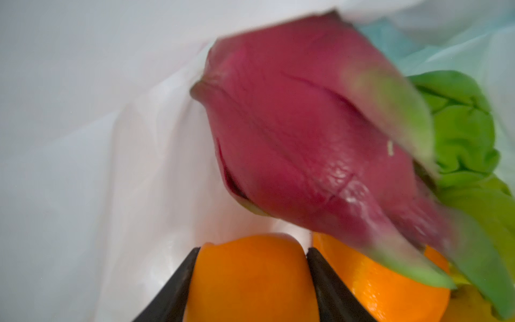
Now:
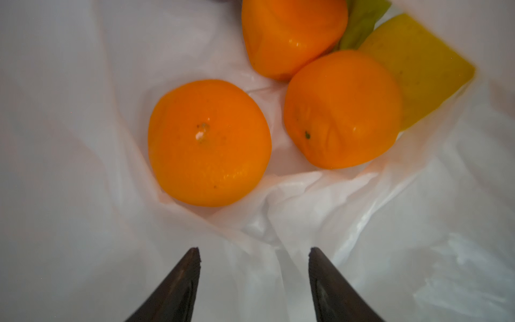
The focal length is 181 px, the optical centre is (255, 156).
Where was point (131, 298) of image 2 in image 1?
out of view
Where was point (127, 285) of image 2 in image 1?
out of view
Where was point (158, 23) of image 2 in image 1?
[232, 214]
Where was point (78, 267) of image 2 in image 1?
out of view
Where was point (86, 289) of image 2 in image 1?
out of view
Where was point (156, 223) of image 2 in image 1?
out of view
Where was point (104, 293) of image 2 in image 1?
out of view
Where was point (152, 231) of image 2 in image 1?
out of view
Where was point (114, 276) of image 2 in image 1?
out of view
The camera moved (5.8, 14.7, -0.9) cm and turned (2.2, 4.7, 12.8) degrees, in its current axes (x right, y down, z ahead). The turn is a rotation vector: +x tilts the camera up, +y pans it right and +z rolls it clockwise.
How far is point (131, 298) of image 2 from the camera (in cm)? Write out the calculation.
In image 1: out of view, so can't triangulate
Depth ≈ 12.6 cm
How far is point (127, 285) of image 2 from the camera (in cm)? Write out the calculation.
In image 1: out of view, so can't triangulate
Depth ≈ 12.6 cm
